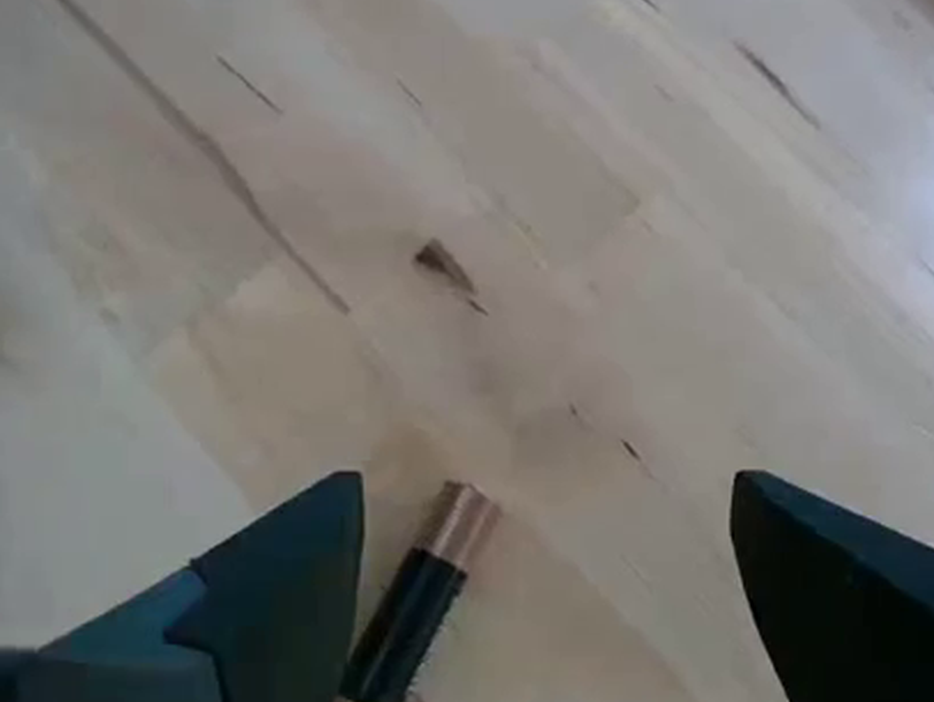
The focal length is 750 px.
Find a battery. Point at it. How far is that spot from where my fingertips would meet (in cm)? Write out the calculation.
Where the fingertips would meet: pixel (569, 507), depth ≈ 10.9 cm
Battery: pixel (415, 597), depth ≈ 15.6 cm
Forward = object depth − fingertip depth = 15.6 − 10.9 = 4.7 cm
Right of the fingertips ≈ -2.7 cm
Down from the fingertips ≈ 2.7 cm
Total distance = √(forward² + right² + down²) = √(4.7² + (-2.7)² + 2.7²) = 6.1 cm
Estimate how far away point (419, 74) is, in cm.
20.2
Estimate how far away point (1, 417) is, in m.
0.161
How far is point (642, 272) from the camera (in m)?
0.195
